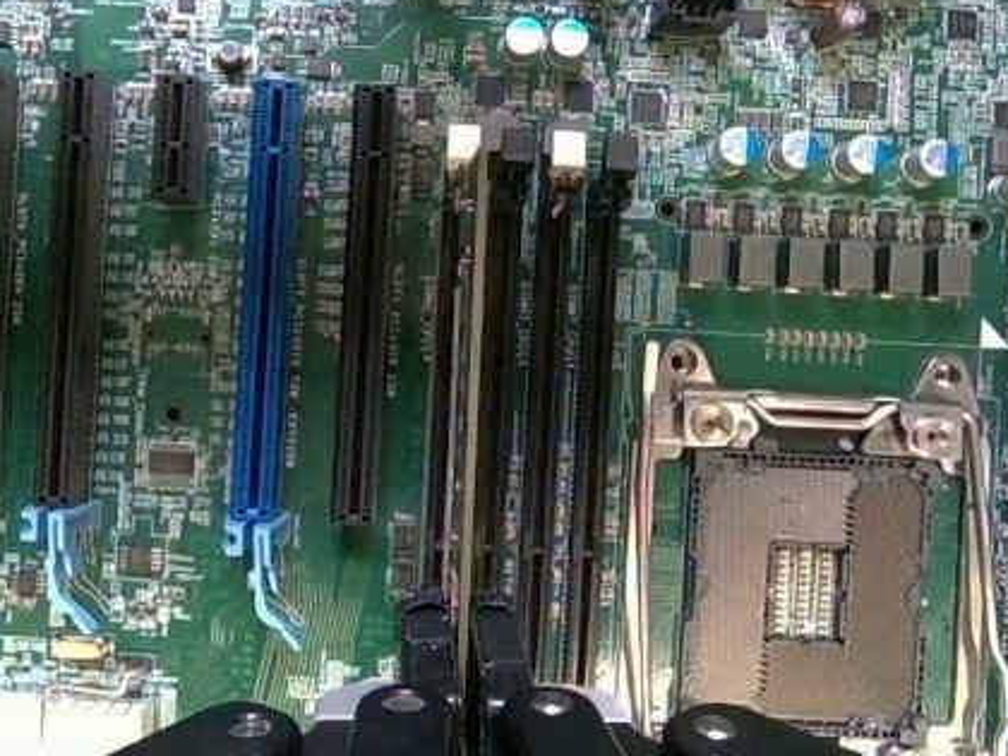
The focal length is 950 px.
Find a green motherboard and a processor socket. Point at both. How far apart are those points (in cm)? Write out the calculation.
Green motherboard: pixel (166, 255), depth: about 20.2 cm
Processor socket: pixel (810, 558), depth: about 19.7 cm
Offset across the image: about 15.0 cm
Depth offset = 20.2 - 19.7 = 0.5 cm
Distance = sqrt(offset across the image^2 + depth offset^2) = sqrt(15.0^2 + 0.5^2) = 15.0 cm
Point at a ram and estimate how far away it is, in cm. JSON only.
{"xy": [462, 380], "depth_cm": 19.8}
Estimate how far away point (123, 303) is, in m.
0.202
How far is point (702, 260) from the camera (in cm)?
19.6
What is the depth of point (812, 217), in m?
0.200
